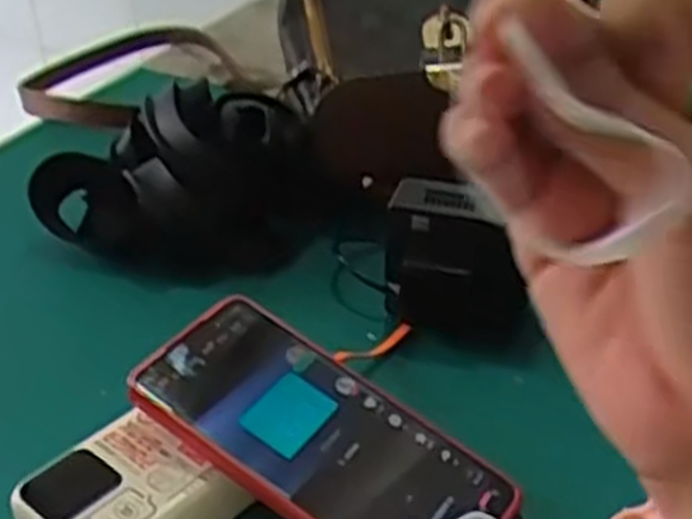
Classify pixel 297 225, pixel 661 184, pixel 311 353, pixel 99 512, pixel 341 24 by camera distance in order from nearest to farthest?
pixel 661 184, pixel 99 512, pixel 311 353, pixel 297 225, pixel 341 24

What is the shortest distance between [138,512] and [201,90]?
0.322m

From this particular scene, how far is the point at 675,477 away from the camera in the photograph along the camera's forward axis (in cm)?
22.3

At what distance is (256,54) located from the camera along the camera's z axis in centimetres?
92.3

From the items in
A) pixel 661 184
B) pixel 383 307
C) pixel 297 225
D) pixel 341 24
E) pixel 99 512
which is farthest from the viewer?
pixel 341 24

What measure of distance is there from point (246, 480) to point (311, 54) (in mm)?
370

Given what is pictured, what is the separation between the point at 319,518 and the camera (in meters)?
0.413

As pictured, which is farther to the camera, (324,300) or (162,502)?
(324,300)

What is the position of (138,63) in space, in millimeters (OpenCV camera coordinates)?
(-179, -169, 870)

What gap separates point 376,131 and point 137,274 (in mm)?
171

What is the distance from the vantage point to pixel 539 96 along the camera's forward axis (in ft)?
0.678

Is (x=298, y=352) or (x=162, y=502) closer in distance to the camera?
(x=162, y=502)

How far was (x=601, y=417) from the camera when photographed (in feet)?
0.755

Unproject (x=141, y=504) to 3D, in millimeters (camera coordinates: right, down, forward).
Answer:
(-83, 100, 417)

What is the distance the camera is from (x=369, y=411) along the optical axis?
45.8 centimetres

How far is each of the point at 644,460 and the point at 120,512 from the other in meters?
0.252

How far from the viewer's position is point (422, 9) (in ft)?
2.303

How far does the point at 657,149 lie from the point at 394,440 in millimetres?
271

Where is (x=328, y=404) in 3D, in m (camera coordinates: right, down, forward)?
(-0.008, 0.065, 0.454)

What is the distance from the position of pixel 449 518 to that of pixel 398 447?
0.041 m

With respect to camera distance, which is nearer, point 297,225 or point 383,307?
point 383,307

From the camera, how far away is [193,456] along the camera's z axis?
0.434 metres

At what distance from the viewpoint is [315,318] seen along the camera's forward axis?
0.585 metres
